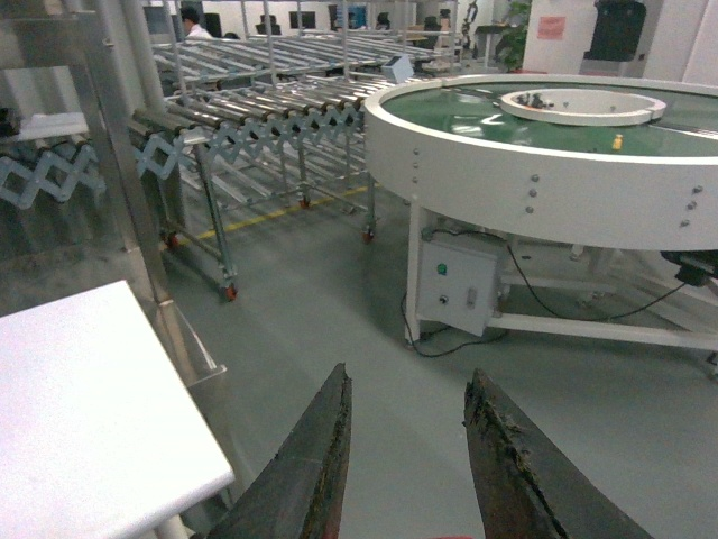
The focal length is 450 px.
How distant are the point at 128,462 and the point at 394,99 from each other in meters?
1.903

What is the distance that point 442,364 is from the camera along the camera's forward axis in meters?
1.687

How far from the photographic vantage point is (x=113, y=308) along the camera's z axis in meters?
0.700

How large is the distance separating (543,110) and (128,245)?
1481 mm

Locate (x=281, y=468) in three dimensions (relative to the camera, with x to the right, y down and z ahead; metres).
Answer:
(-0.013, 0.029, 0.069)

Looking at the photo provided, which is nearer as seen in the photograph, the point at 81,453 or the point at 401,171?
the point at 81,453

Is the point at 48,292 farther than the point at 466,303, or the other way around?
the point at 466,303

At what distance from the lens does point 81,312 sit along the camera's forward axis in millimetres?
692

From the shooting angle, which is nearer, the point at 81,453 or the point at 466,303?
the point at 81,453

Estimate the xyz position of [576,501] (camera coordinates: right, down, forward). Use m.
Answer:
(0.030, 0.032, 0.064)

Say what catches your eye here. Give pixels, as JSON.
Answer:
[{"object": "red block", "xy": [449, 538]}]

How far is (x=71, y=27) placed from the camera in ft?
2.776

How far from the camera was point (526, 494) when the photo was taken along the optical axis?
66 millimetres

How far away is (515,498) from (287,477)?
0.115 ft

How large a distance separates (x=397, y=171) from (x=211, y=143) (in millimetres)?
776

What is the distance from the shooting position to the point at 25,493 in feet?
1.399

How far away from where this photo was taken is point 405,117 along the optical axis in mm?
1695

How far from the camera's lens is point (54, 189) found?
1367mm
